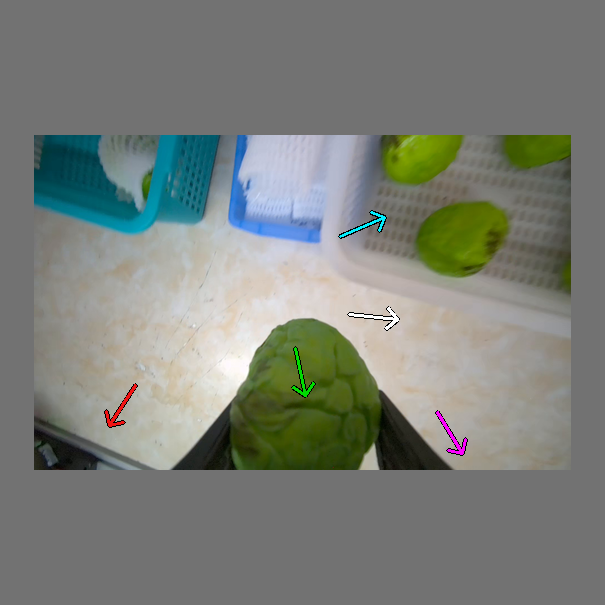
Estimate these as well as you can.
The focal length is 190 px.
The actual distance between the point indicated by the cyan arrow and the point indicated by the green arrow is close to 23.7 cm.
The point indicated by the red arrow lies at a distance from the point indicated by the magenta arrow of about 55.6 cm.
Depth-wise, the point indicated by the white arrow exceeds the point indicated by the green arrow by 18.6 cm.
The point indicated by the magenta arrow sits 24.6 cm from the camera.
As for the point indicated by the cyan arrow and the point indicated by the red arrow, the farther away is the point indicated by the red arrow.
